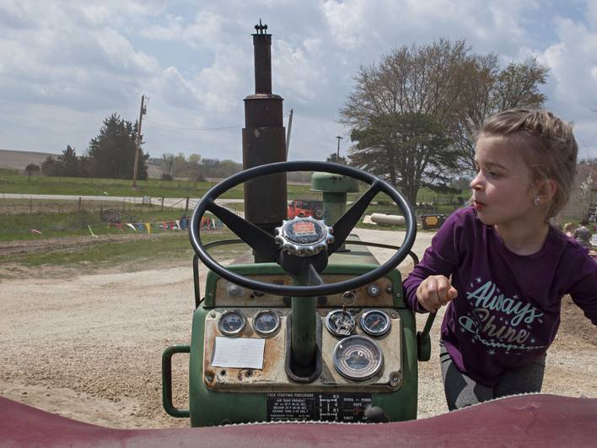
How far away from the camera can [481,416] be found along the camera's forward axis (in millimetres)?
1030

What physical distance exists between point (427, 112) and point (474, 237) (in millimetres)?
37916

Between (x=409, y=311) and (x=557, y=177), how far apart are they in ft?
2.64

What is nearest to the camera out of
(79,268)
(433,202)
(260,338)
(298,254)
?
(298,254)

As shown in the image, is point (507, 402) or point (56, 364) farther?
point (56, 364)

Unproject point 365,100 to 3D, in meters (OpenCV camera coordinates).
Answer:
(4.07, -7.46, 38.02)

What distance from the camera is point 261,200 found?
5018 mm

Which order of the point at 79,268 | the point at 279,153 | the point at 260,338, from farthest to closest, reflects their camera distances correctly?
the point at 79,268
the point at 279,153
the point at 260,338

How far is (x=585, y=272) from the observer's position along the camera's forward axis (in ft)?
6.60

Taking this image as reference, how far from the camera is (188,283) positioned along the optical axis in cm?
1062

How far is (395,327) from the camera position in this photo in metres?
2.39

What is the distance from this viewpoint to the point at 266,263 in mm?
2563

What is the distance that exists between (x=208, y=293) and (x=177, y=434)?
60.5 inches

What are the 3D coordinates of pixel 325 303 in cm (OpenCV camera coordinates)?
(11, 32, 251)

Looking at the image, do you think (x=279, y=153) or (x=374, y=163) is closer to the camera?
(x=279, y=153)

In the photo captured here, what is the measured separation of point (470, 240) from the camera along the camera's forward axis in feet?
6.98

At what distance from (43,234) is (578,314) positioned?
15.0 meters

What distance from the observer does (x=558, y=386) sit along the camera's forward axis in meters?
5.29

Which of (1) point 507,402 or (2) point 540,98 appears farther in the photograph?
(2) point 540,98

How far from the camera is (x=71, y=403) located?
448 cm

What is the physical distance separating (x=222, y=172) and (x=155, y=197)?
85.7 ft

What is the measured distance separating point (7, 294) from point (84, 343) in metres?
3.86

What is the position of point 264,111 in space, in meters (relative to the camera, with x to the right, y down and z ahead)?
(-0.28, -0.92, 5.14)
